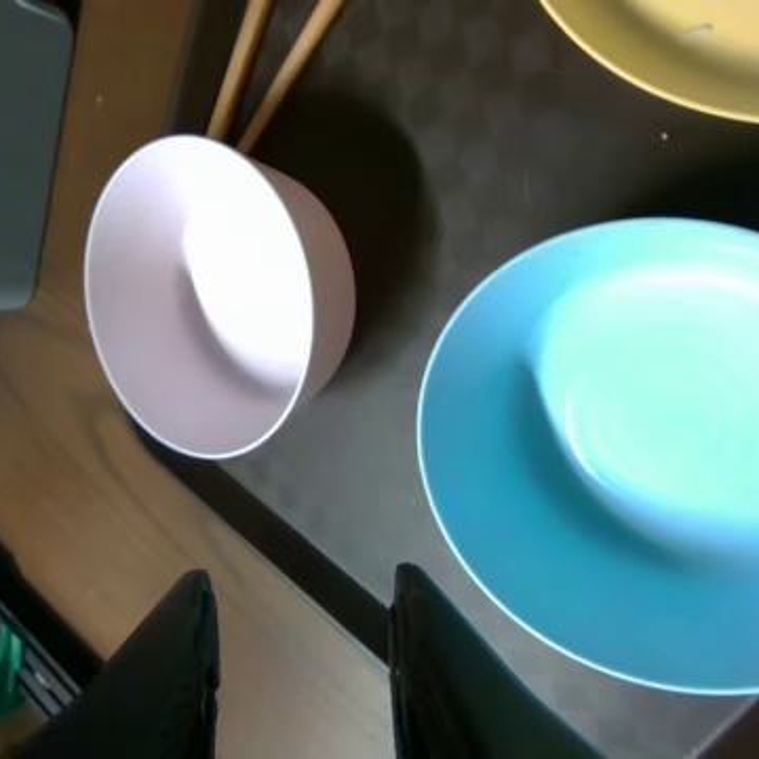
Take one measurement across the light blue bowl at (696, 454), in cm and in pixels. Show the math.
Actual span ≈ 11.6 cm
Opposite edges: (693, 222), (693, 692)
Span in pixels = 692 − 222 = 470 px
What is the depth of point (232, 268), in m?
0.30
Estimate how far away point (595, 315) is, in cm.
20.8
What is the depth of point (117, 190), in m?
0.27
